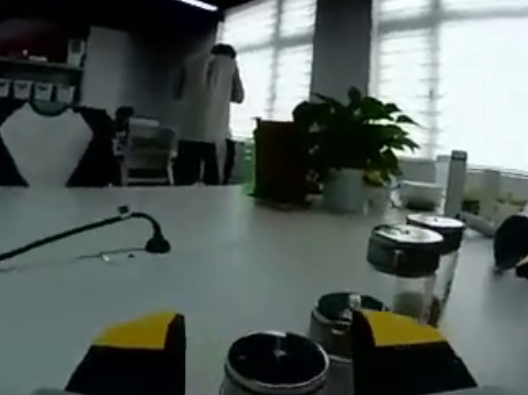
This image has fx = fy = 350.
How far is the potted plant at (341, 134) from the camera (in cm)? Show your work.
Physical size ≈ 34.9 cm
Edge pixels: (308, 101), (388, 181)
Apparent size = √((388 − 308)² + (181 − 101)²) = 113 px
Distance from the camera = focal length × physical size / apparent size = 350 × 34.9 / 113 = 108.1 cm
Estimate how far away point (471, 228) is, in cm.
78.8
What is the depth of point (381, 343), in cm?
7.4
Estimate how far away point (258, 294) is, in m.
0.39
